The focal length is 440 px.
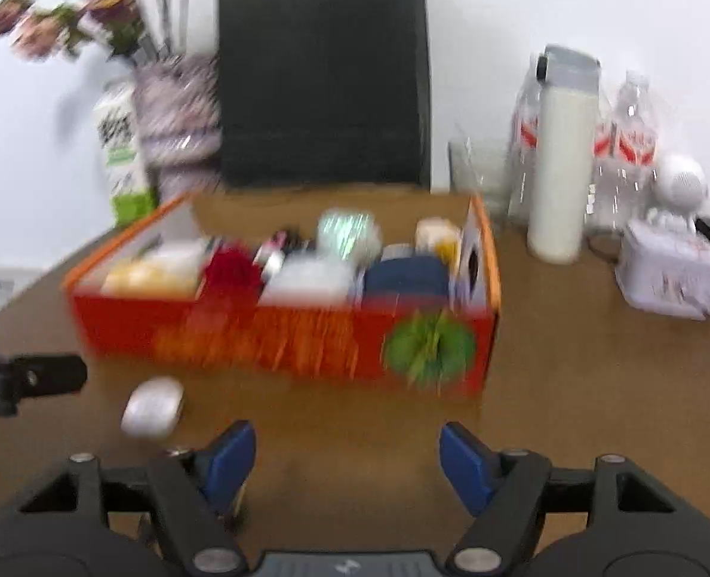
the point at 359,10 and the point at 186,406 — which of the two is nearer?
the point at 186,406

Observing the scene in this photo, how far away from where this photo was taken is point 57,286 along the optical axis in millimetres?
464

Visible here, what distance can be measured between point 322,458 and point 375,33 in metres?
0.419

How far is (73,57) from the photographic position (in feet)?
1.479

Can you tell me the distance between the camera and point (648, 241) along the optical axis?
360mm

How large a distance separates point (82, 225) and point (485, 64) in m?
0.812

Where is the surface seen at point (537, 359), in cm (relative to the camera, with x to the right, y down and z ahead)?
(13.8, 5.2, 31.4)

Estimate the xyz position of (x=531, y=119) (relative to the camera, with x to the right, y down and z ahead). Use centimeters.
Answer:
(21.1, -20.7, 47.9)

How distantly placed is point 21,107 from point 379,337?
0.955 metres

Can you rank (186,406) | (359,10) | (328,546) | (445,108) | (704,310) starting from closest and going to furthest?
1. (328,546)
2. (186,406)
3. (704,310)
4. (359,10)
5. (445,108)

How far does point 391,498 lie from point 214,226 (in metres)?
0.390

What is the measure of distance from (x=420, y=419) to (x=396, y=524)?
7.7 cm

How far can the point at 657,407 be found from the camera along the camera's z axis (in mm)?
256

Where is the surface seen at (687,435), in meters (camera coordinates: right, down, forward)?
(0.229, 0.094, 0.229)

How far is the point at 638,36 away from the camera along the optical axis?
42.1 centimetres

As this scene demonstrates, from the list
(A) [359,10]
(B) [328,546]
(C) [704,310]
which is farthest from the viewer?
(A) [359,10]

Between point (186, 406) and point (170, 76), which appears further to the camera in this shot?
point (170, 76)

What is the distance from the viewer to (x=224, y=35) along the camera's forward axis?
465 millimetres

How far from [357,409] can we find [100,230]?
765 millimetres

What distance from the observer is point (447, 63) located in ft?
1.698

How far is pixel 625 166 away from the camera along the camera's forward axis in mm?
471

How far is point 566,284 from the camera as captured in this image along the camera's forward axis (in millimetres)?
414

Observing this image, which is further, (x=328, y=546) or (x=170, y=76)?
(x=170, y=76)
